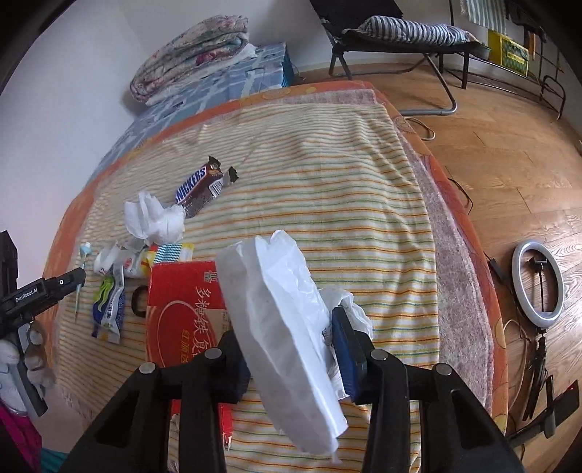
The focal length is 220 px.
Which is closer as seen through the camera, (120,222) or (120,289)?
(120,289)

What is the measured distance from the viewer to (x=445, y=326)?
0.426ft

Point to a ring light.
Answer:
(538, 284)

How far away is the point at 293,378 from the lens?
62 millimetres

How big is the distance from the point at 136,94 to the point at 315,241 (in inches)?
56.44

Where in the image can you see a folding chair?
[393, 40]

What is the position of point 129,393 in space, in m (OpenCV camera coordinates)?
(-0.055, 0.047, 0.049)

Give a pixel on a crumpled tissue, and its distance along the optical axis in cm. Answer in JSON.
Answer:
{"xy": [156, 218], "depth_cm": 17.6}

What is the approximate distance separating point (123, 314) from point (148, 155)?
32.8 centimetres

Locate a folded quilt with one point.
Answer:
(193, 51)

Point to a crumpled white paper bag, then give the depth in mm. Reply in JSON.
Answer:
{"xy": [276, 291], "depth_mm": 79}

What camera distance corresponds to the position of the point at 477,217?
0.470m

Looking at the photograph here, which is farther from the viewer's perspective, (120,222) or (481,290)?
(120,222)

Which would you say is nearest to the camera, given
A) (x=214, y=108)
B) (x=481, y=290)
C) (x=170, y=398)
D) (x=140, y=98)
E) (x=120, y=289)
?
(x=170, y=398)

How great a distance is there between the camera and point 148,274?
7.87 inches

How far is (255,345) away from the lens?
0.224ft

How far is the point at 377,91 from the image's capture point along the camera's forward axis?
29.3 centimetres

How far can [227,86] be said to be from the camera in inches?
22.55

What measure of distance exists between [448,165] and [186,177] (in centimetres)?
75.6

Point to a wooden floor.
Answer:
(509,164)

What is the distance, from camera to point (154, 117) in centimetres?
70.3

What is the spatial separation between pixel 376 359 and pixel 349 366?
0.034ft

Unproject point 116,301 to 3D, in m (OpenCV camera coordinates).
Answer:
(-0.198, 0.055, 0.190)
